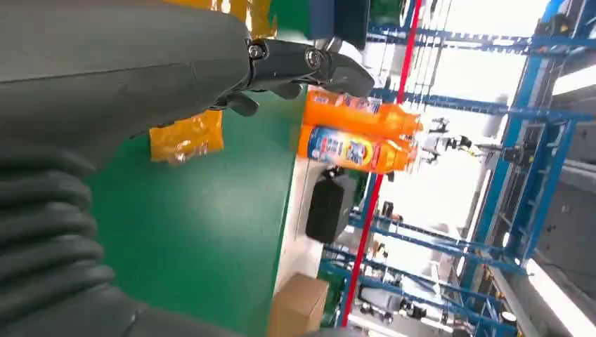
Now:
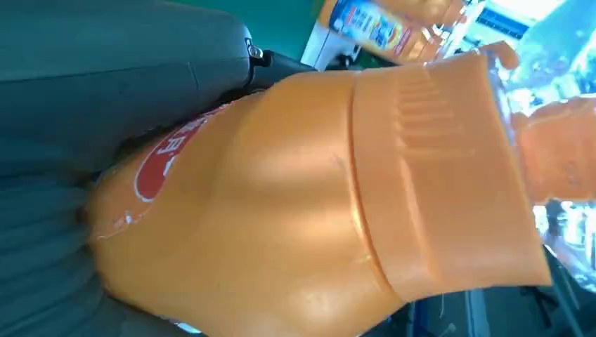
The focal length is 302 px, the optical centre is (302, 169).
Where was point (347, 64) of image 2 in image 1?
[332, 176]
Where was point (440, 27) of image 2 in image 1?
[403, 136]
